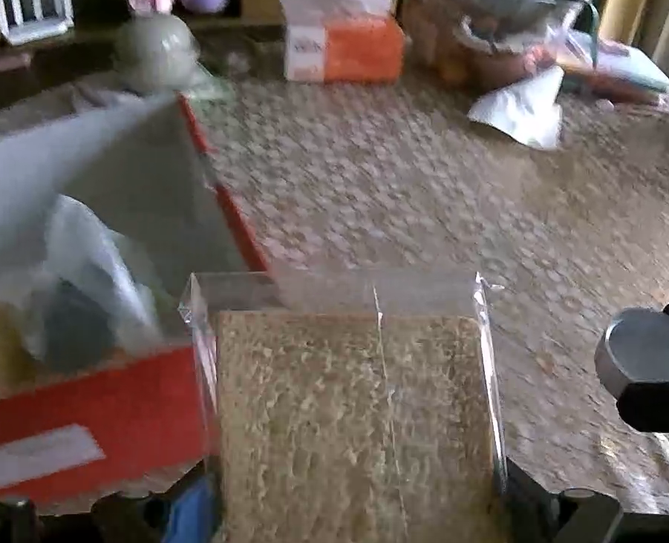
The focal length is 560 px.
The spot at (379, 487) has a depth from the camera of 12.7 cm.
